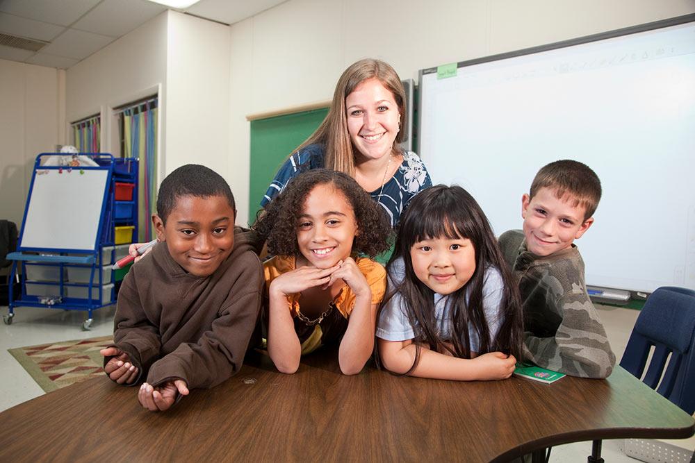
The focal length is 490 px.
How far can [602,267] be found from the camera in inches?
98.0

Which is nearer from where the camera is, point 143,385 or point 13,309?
point 143,385

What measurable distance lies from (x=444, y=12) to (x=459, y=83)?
486 millimetres

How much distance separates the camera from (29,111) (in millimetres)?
6715

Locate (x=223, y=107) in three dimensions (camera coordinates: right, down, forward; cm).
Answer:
(-122, -122, 483)

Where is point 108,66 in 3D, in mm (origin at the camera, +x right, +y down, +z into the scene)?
(-2797, -1924, 5734)

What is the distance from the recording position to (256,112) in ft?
14.6

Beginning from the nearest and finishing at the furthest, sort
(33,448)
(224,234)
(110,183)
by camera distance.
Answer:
(33,448) → (224,234) → (110,183)

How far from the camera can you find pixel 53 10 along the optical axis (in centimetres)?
473

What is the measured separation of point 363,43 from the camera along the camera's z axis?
3566 mm

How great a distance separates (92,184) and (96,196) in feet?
0.39

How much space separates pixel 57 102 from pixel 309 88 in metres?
4.86

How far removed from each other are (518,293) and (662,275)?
157 cm

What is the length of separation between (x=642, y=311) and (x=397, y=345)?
40.9 inches

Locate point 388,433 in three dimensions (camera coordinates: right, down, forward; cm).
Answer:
(7, 33, 80)

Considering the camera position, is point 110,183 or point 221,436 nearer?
point 221,436

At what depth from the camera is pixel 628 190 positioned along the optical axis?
239 cm

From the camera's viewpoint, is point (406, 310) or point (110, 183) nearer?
point (406, 310)

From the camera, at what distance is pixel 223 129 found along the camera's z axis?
191 inches

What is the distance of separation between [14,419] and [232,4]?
419 cm

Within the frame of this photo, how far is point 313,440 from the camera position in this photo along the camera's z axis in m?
0.77

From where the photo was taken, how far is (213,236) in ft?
3.45

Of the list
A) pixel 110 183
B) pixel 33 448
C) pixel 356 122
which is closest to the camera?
pixel 33 448
